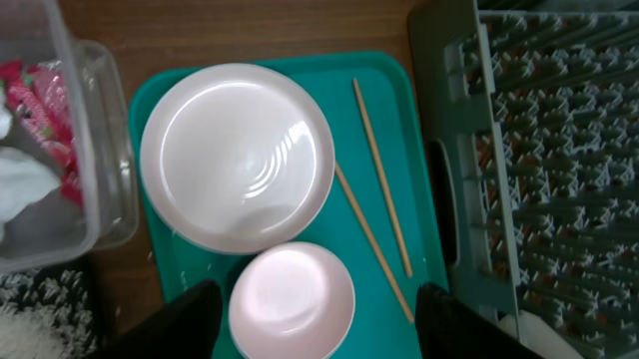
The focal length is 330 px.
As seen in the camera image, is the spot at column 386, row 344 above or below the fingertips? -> below
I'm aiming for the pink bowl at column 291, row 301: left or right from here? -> left
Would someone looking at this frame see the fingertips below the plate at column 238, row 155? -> yes
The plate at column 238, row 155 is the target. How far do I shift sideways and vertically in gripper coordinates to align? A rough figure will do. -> 8 cm left / 5 cm down
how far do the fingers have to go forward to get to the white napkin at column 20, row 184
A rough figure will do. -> 17 cm
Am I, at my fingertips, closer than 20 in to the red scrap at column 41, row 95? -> yes
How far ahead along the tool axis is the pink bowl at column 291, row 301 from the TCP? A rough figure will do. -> 18 cm
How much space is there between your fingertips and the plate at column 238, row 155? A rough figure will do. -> 26 cm
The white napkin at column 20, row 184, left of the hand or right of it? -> left
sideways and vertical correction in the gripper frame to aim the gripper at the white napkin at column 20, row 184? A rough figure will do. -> 25 cm left / 5 cm down
